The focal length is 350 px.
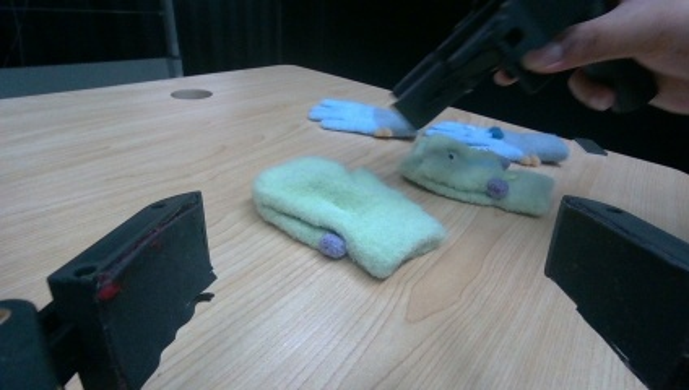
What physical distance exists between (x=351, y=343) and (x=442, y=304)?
5.3cm

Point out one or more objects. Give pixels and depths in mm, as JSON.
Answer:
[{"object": "blue glove", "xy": [353, 116], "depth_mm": 396}]

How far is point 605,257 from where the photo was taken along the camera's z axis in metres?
0.07

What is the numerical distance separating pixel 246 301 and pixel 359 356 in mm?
60

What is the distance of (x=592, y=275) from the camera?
0.248 ft

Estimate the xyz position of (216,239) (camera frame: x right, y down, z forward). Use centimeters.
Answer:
(-7.4, 2.6, 20.5)

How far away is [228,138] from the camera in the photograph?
1.095 ft

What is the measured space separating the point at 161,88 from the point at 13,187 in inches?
10.39

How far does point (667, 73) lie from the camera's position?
19.0cm

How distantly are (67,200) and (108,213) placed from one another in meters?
0.03

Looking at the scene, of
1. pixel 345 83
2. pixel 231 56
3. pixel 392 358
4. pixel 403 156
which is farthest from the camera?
pixel 231 56

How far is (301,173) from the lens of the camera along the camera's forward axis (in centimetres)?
23.0

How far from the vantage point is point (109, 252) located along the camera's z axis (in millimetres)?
63

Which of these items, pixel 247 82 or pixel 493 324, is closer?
pixel 493 324

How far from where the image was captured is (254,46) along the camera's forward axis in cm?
134.0

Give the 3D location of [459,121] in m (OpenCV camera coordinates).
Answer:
(0.146, -0.095, 0.449)

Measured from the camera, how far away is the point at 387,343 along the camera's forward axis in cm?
15.4

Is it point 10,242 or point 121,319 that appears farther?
point 10,242
